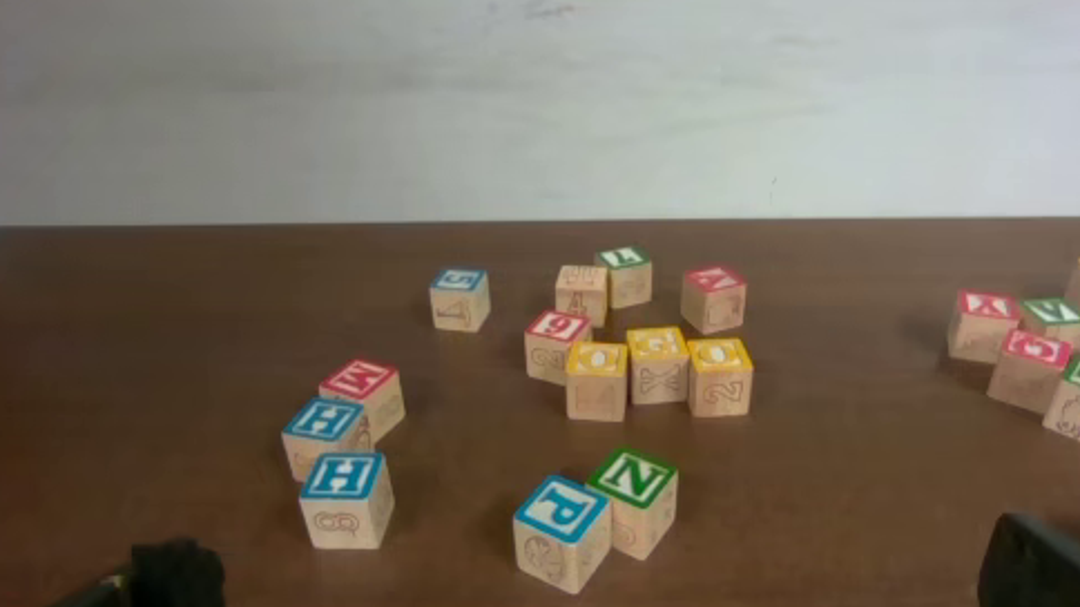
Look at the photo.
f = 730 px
### Where should a robot be, right or left of the red-faced cube at (1032, 362), to push it away from the side edge of the picture it's nearest? Answer in JSON.
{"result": "right"}

### In a left-to-right scan of the image, is the red-faced cube at (1032, 362) met after or before the midpoint? Answer in JSON.
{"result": "after"}

### If this image loads line by line from the top down, which of the blue-faced cube at (565, 514) or the red-faced cube at (1032, 362) appears on screen first? Answer in JSON.
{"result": "the red-faced cube"}

